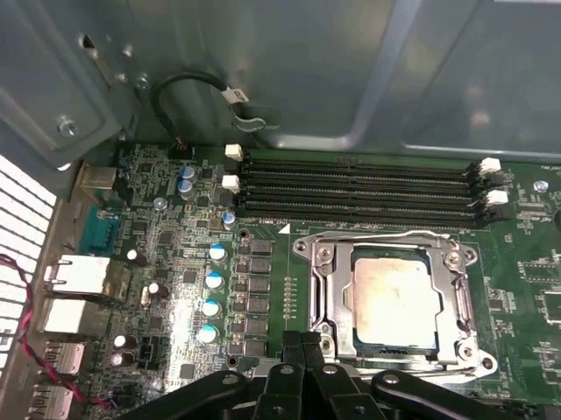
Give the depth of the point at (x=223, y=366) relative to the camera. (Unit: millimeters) 168 mm
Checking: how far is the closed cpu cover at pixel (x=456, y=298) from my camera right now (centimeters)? 17.7 cm
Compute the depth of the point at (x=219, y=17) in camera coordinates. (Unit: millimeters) 139 mm
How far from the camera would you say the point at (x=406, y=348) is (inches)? 6.7 in
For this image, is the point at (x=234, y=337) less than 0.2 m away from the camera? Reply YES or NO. YES
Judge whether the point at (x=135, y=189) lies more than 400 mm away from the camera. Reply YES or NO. NO
